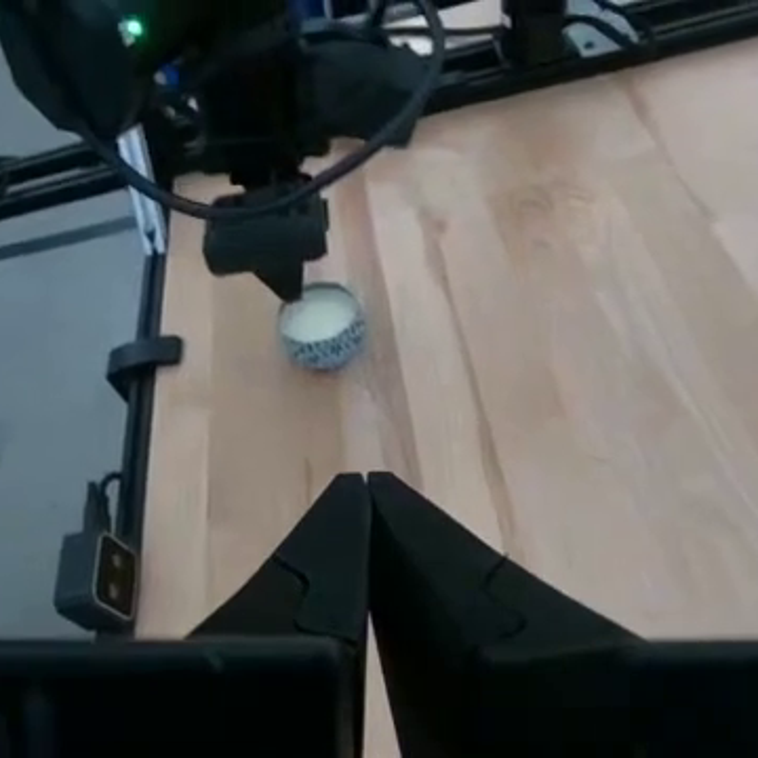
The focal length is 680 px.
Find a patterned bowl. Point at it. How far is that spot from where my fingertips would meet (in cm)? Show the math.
Where the fingertips would meet: at (361, 500), depth: about 10.9 cm
Patterned bowl: at (323, 327), depth: about 46.7 cm
Forward = object depth - fingertip depth = 46.7 - 10.9 = 35.8 cm
Right of the fingertips: about 0.9 cm
Down from the fingertips: about -5.7 cm
Straight-line distance = sqrt(forward^2 + right^2 + down^2) = sqrt(35.8^2 + 0.9^2 + (-5.7)^2) = 36.3 cm
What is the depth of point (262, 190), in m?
0.322
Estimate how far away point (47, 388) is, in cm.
172.6
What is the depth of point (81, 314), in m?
1.864
